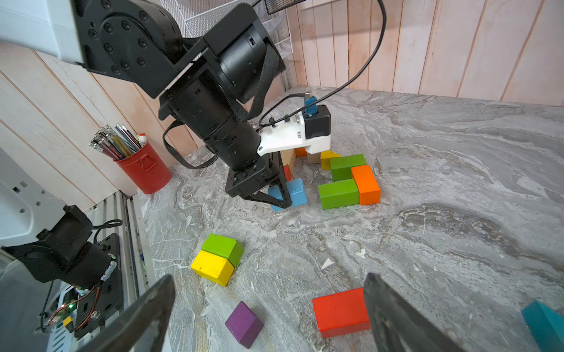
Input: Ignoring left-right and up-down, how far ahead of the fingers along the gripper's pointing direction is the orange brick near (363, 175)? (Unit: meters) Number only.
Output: 0.234
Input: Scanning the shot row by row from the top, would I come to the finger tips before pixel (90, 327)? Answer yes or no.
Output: yes
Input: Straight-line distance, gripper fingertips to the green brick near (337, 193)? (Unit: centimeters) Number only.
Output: 25.0
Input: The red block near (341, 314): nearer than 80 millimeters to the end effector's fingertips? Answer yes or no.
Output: no
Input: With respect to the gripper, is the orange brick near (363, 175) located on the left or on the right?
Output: right
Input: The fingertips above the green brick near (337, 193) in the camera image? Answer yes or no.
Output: no
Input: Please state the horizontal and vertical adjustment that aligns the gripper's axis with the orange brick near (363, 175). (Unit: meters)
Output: right 0.153 / down 0.062
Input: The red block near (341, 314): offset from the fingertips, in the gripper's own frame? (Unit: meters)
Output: right 0.073 / down 0.126 / forward 0.060
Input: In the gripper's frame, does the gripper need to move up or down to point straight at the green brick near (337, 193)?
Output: down
